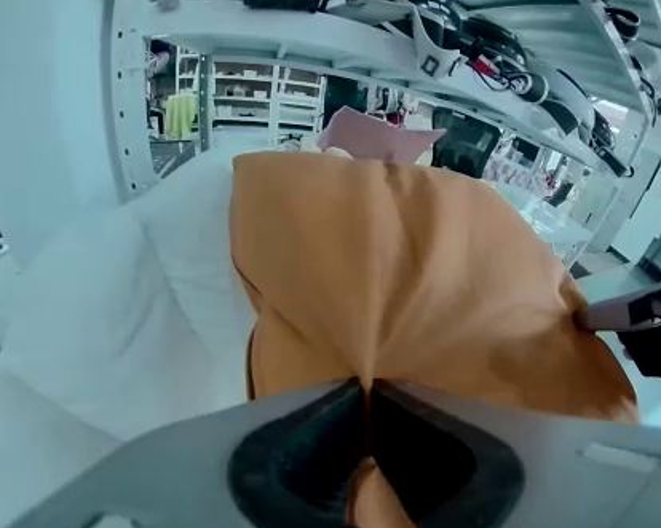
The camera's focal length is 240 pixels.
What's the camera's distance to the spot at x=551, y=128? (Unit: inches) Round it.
It's roughly 16 in from the lens.
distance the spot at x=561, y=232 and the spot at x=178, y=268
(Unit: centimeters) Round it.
148 cm
